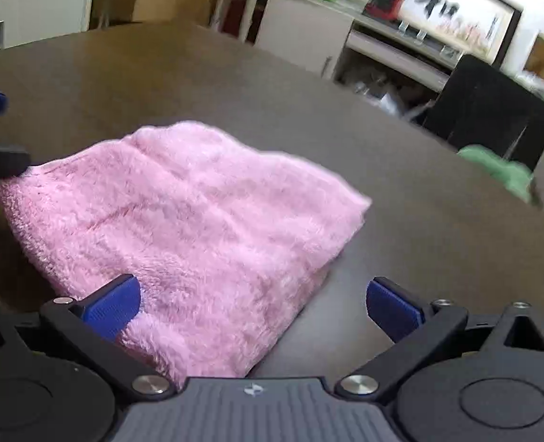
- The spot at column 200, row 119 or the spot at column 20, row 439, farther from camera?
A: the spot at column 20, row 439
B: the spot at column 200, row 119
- B: the spot at column 200, row 119
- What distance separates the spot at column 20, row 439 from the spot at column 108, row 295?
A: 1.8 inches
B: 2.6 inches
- B: 2.6 inches
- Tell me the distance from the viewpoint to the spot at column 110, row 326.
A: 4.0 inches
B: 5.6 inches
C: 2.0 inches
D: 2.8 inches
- A: 4.0 inches
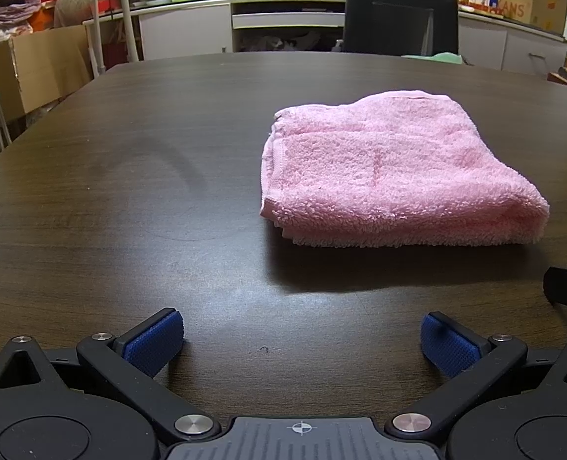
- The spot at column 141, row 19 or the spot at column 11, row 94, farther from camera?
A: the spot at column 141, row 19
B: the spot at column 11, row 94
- A: the spot at column 141, row 19
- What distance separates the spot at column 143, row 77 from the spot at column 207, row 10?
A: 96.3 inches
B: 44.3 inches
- B: 44.3 inches
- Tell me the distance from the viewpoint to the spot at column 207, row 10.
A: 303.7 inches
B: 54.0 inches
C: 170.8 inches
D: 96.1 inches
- B: 54.0 inches
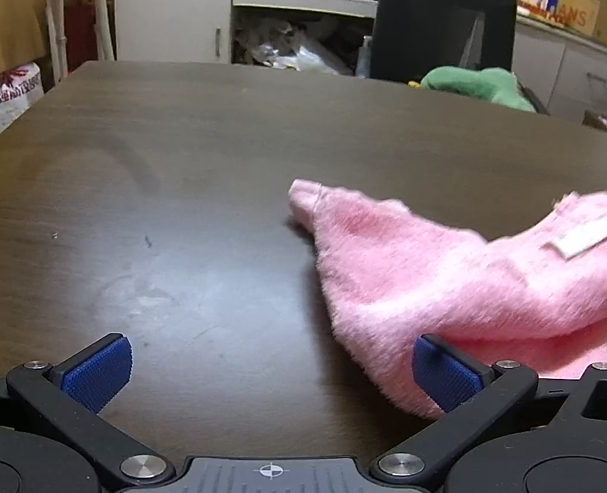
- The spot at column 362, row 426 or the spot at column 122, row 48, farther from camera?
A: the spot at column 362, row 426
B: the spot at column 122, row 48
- B: the spot at column 122, row 48
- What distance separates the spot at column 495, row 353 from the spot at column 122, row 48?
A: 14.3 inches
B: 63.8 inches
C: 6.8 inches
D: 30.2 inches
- B: 63.8 inches
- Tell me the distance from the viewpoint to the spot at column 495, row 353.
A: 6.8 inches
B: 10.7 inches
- A: 6.8 inches
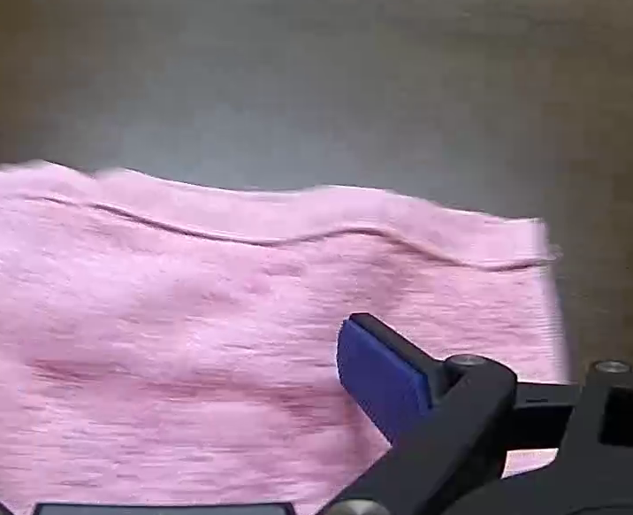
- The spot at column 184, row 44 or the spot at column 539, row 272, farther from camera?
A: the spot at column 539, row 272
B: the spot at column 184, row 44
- B: the spot at column 184, row 44
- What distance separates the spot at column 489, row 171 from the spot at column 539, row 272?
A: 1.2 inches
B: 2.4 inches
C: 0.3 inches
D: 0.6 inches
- B: 2.4 inches
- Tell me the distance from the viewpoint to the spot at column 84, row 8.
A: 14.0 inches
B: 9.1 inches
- A: 14.0 inches
